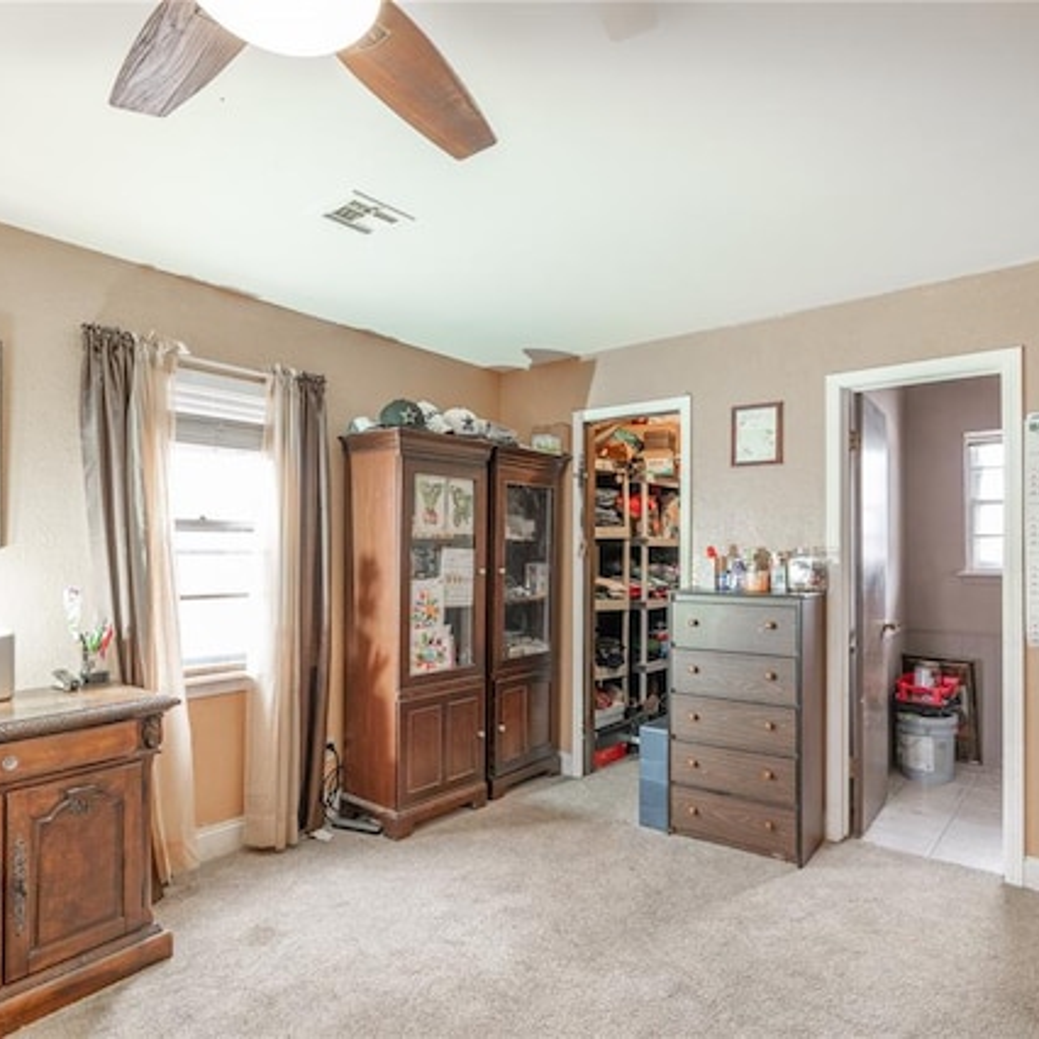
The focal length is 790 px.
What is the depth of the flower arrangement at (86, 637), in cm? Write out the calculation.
Endpoints: (78, 588), (93, 685)
Actual size ≈ 34.4 cm
Size in the image = √((93 - 78)² + (685 - 588)²) = 98 px
Depth = focal length · actual size / size in the image = 790 · 34.4 / 98 = 277.3 cm
